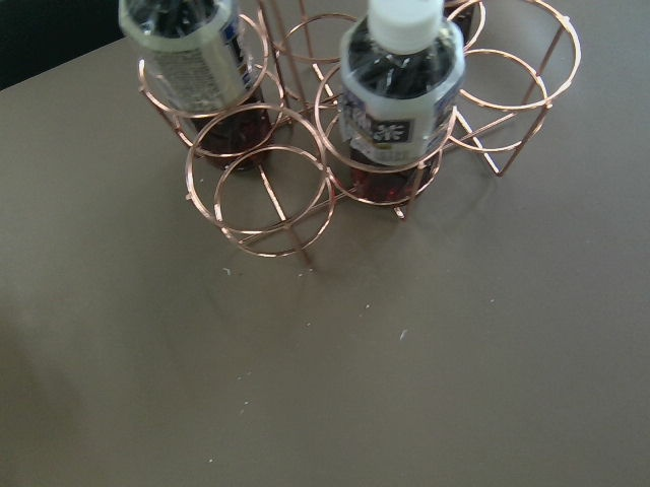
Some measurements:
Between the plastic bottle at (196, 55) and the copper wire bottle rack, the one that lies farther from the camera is the copper wire bottle rack.
